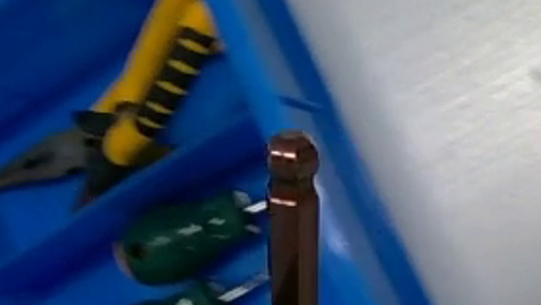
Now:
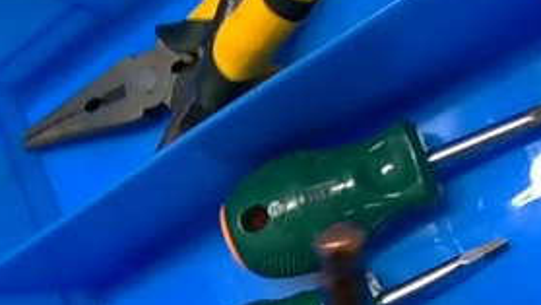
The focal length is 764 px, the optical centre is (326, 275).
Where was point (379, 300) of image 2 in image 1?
[220, 296]
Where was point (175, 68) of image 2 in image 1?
[87, 143]
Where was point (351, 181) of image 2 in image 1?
[197, 228]
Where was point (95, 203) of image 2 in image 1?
[36, 244]
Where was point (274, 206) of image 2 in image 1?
[150, 243]
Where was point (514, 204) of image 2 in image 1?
hidden
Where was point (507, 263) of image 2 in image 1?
hidden
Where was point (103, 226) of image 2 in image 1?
[41, 254]
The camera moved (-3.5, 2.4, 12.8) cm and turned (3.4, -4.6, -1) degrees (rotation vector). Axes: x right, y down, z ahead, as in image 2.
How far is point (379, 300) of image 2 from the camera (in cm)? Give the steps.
In image 1: (220, 296)
Lens distortion: small
Without the rotation = (220, 296) rotated by (-3.4, 4.6, 1) degrees = (281, 340)
Disparity in x = 281 − 379 = -98 px
Pixels from centre = 281 − 326 = -45 px
Depth = (focal length × move right − pixels from centre × move ahead) / disparity = (764 × (-3.5) − (-45) × 12.8) / (-98) = (-2674 − (-576)) / (-98) = -2098 / (-98) = 21.4 cm
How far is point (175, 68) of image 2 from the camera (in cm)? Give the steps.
In image 1: (87, 143)
Lens distortion: small
Without the rotation = (87, 143) rotated by (-3.4, 4.6, 1) degrees = (156, 188)
Disparity in y = 188 − 68 = 120 px
Pixels from centre = 188 − 275 = -87 px
Depth = (focal length × move down − pixels from centre × move ahead) / disparity = (764 × 2.4 − (-87) × 12.8) / 120 = (1833.6 − (-1113.6)) / 120 = 2947.2 / 120 = 24.6 cm
